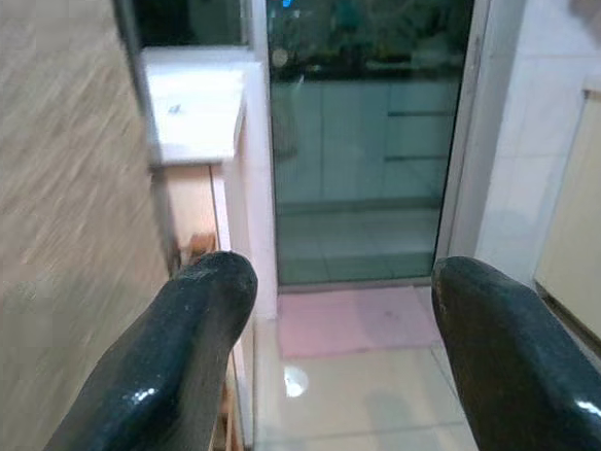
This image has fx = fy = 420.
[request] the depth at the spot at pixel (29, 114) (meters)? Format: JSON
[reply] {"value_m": 0.20}
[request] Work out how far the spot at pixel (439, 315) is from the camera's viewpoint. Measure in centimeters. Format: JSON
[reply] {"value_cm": 10}
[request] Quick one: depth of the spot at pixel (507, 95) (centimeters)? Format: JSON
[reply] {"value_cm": 107}
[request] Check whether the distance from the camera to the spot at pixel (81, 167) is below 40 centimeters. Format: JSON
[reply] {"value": true}
